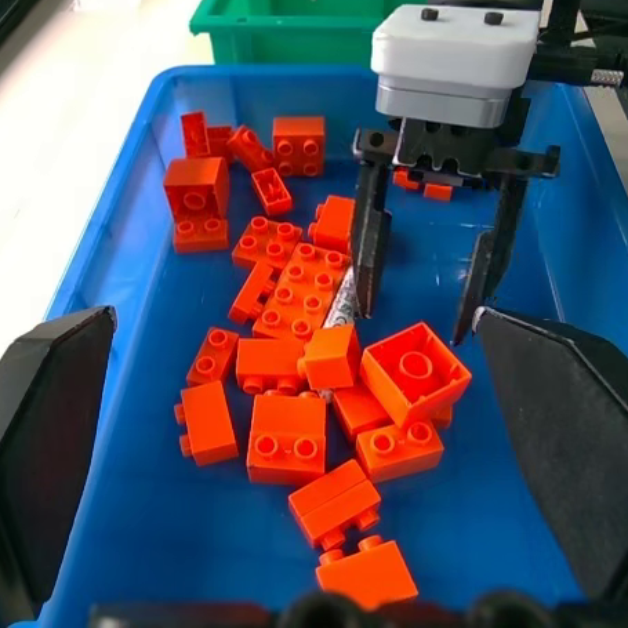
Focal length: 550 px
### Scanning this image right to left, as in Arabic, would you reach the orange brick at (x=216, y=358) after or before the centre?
after

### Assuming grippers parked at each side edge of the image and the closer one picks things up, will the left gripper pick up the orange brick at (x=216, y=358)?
yes

